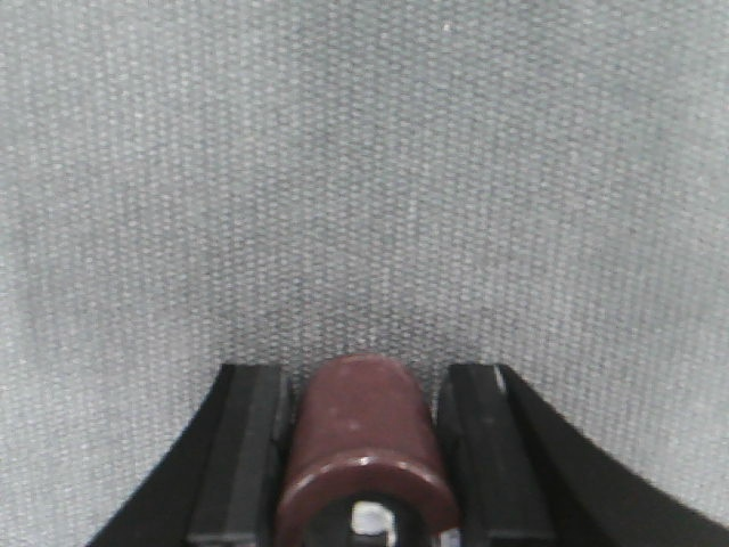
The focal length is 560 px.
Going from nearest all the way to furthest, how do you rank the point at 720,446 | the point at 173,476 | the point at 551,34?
the point at 173,476 → the point at 551,34 → the point at 720,446

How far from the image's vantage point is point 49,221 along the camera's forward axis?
115 mm

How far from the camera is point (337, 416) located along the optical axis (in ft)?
0.310

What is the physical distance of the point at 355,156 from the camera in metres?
0.113

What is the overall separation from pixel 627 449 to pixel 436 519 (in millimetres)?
66

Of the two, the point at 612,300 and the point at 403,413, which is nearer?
the point at 403,413

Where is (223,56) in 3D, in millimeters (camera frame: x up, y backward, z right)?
(38, -108, -27)

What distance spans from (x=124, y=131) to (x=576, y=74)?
89 mm

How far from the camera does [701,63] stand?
0.110 metres

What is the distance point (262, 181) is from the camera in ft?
0.374

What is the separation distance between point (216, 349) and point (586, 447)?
76 mm

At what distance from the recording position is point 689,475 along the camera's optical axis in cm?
13.0

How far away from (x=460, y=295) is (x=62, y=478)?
9.9 centimetres

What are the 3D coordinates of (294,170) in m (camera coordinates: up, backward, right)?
(0.017, -0.113, -0.014)

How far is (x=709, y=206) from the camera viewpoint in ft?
0.381

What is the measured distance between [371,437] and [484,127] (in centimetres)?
6.3

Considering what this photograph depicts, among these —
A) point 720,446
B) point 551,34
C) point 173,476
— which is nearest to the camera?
point 173,476

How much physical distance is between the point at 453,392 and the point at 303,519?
3.5cm

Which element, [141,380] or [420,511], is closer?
[420,511]

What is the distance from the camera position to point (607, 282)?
120 millimetres

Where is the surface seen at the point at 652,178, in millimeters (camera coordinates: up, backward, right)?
(16, -115, 59)

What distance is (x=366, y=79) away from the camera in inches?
4.31

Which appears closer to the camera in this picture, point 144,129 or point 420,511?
point 420,511
